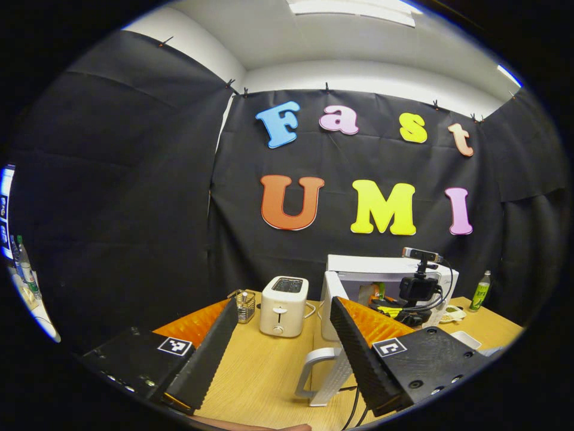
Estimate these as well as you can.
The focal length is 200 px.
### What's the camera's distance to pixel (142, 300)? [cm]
53.8 centimetres

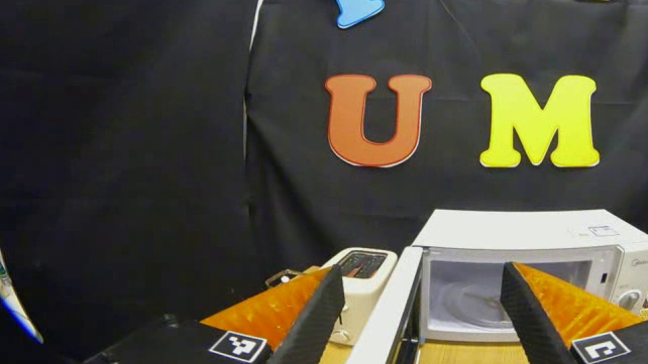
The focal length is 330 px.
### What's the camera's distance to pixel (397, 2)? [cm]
80.2 centimetres

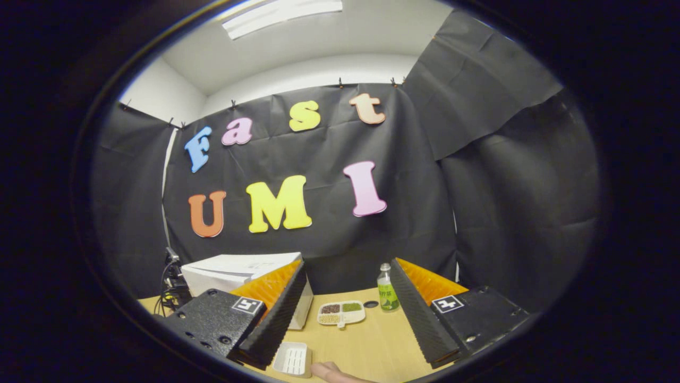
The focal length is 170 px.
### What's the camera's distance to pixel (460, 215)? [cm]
64.8 centimetres

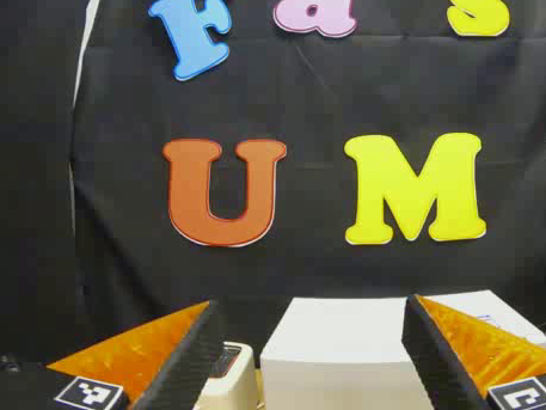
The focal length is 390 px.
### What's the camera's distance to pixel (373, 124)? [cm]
84.8 centimetres

